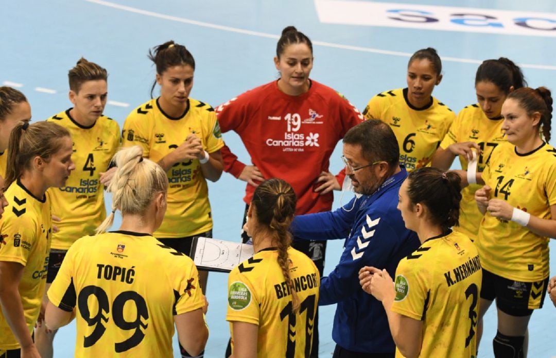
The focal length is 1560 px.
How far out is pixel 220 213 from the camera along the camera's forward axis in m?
16.9

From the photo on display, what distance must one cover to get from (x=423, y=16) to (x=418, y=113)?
20113 mm

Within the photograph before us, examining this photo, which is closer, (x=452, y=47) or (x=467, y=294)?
(x=467, y=294)

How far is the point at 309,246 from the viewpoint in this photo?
11.7 meters

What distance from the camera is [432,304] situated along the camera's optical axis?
294 inches

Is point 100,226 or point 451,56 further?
point 451,56

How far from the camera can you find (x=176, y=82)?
37.6ft

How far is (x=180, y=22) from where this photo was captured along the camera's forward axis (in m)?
29.4

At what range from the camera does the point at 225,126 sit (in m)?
12.2

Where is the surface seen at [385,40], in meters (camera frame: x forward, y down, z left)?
(29.08, -2.59, -2.00)

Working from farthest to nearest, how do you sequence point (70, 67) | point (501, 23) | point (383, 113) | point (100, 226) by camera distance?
1. point (501, 23)
2. point (70, 67)
3. point (383, 113)
4. point (100, 226)

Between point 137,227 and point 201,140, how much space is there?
14.7ft

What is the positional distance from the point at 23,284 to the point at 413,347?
2.35m

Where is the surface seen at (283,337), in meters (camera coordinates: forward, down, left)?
(7.40, 0.75, -0.03)

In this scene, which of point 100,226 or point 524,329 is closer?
point 100,226

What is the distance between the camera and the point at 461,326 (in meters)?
7.62

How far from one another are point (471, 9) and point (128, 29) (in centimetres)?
875

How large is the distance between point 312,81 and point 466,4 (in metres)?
22.5

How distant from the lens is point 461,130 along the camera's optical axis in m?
12.0

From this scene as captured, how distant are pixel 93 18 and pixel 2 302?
21.4 meters

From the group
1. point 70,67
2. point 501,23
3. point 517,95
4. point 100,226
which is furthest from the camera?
point 501,23

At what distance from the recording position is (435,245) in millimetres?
7570

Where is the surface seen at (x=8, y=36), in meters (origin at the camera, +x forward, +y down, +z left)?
(26.05, -2.38, 4.51)
